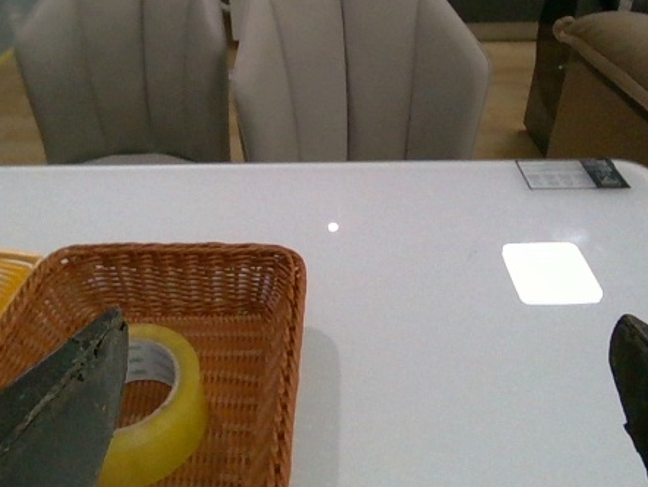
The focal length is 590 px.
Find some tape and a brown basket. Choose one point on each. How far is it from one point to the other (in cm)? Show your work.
Tape: pixel (150, 448), depth ≈ 38.6 cm
Brown basket: pixel (235, 298), depth ≈ 52.8 cm
Difference in the image plane ≈ 8.4 cm
Depth difference = 52.8 - 38.6 = 14.2 cm
Straight-line distance = √(difference in the image plane² + depth difference²) = √(8.4² + 14.2²) = 16.5 cm
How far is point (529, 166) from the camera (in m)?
0.81
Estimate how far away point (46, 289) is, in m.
0.50
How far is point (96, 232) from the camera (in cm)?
67.3
